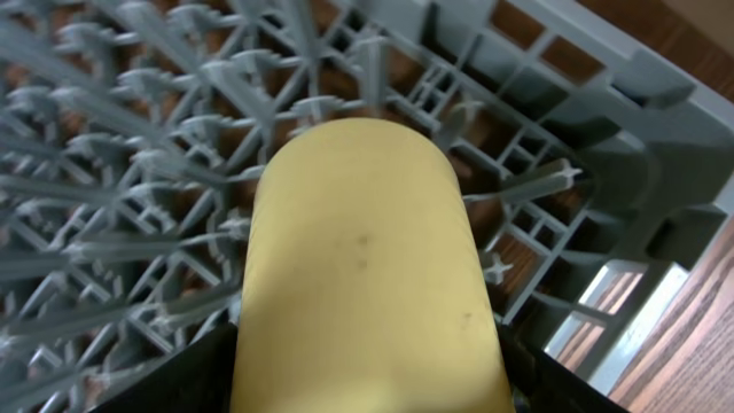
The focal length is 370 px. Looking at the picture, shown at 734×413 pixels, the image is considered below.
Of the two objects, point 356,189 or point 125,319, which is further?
point 125,319

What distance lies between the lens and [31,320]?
22.3 centimetres

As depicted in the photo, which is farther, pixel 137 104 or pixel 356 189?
pixel 137 104

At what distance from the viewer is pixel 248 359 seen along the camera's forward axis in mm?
77

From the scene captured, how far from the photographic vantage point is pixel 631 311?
0.158 meters

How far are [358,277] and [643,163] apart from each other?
0.680 ft

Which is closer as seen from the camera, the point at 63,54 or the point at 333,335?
the point at 333,335

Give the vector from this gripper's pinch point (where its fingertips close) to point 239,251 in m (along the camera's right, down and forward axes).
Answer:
(-0.082, -0.004, 0.150)

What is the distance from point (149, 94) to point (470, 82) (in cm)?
21.5

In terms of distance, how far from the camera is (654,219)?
0.186m

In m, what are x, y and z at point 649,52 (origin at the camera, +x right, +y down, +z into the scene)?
(0.124, -0.067, 0.160)

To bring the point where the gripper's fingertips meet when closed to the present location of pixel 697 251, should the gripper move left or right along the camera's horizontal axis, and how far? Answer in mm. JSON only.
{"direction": "right", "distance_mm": 142}

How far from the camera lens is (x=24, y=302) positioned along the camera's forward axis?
0.810ft

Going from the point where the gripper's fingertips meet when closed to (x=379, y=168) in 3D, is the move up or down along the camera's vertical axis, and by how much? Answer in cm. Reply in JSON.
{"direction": "up", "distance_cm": 4.4}

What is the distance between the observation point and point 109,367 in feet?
0.767

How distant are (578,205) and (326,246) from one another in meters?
0.223

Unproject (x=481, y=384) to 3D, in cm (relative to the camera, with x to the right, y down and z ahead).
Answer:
(2.3, 3.5, 7.3)

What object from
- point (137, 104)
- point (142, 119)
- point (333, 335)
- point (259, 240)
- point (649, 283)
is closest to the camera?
point (333, 335)

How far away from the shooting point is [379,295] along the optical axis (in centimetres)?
7.4

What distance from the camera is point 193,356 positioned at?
72 mm

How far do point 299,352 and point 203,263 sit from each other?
0.650 feet

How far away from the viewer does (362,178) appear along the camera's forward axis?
9.2cm

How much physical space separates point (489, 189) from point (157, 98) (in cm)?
23.5

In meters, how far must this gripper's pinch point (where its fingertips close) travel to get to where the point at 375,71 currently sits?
0.141

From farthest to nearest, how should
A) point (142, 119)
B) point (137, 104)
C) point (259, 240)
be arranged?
point (137, 104)
point (142, 119)
point (259, 240)

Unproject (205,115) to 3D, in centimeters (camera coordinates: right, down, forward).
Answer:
(-10.5, -6.0, 24.6)

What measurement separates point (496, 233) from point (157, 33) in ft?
0.760
